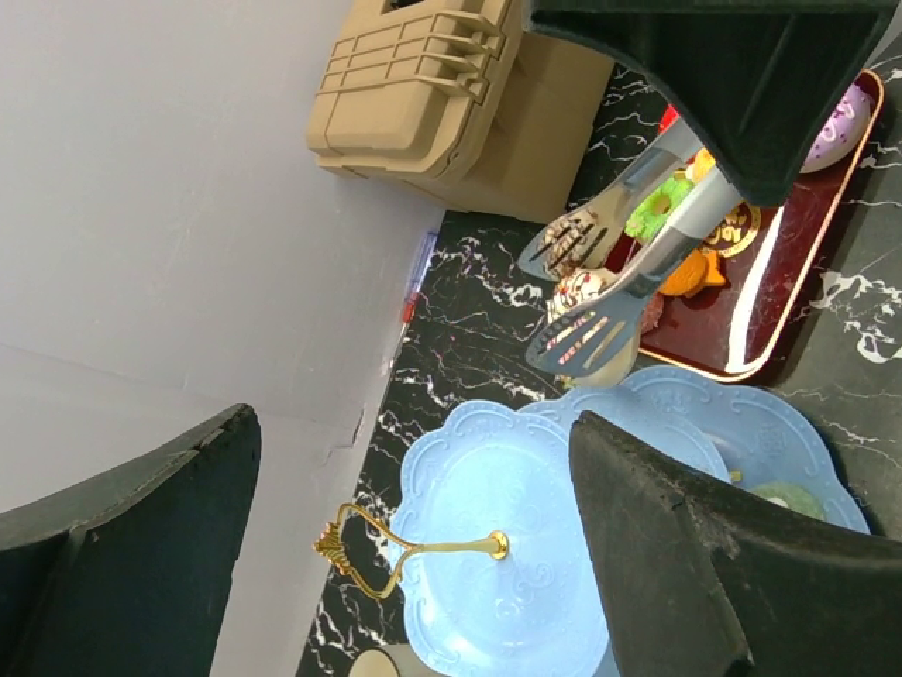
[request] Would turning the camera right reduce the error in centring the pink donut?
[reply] yes
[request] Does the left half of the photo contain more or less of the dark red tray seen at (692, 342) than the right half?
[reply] less
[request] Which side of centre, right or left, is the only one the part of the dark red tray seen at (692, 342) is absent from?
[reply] left
